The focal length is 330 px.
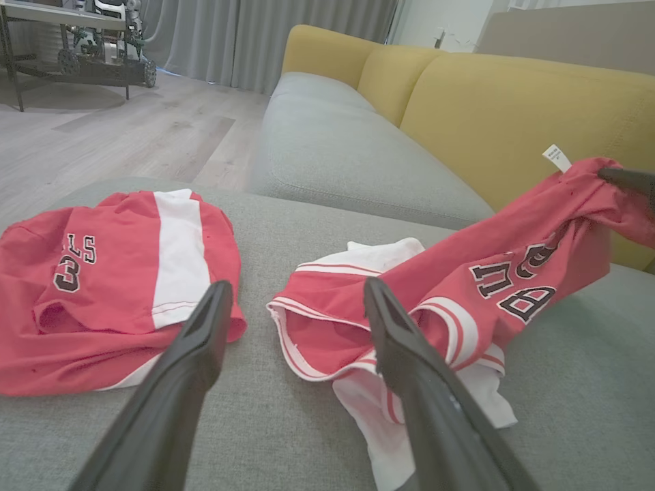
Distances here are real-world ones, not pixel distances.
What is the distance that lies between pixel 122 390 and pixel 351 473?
145 mm

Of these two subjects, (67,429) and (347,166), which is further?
(347,166)

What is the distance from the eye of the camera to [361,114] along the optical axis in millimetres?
1333

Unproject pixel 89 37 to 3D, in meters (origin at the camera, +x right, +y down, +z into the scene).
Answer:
(-1.728, -1.531, 2.274)

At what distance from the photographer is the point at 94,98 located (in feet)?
6.364

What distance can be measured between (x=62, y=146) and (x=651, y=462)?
70.24 inches

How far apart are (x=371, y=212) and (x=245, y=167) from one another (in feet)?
3.439

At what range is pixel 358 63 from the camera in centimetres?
261.6

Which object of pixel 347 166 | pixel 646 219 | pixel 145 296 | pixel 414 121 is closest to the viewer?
pixel 145 296

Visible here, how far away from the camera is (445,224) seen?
714 millimetres

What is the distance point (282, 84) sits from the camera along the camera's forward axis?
1.997m

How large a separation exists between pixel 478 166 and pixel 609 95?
1.095 ft

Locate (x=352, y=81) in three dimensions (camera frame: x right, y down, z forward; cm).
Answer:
(19.0, -128.1, 267.4)

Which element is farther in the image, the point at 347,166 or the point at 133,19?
the point at 133,19

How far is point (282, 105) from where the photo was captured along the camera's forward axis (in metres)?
1.231

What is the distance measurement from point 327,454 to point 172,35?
13.041 feet

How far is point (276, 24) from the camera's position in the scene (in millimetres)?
3208

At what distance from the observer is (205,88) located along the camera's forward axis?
300.6 cm

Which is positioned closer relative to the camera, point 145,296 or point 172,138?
point 145,296

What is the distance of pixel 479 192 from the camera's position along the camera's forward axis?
3.077ft

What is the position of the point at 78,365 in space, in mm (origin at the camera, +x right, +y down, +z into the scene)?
(-142, 68, 173)

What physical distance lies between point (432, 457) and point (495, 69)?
123.3 centimetres

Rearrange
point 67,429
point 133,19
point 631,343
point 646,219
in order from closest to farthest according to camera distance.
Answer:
point 67,429
point 646,219
point 631,343
point 133,19
